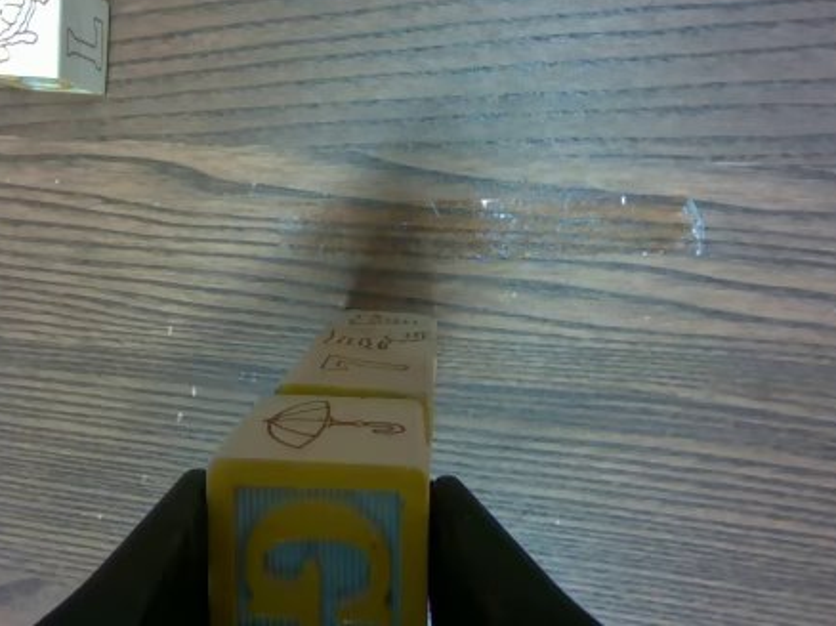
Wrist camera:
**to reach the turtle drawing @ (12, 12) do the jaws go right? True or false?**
False

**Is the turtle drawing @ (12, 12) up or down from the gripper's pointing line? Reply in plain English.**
In the end effector's frame, the vertical direction toward the turtle drawing @ (12, 12) is up.

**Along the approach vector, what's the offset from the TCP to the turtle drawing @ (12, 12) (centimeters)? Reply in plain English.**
Counting only the direction the gripper points, the turtle drawing @ (12, 12) is ahead of the jaw tips by 12 centimeters.

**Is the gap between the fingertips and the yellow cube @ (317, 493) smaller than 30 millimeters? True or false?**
True

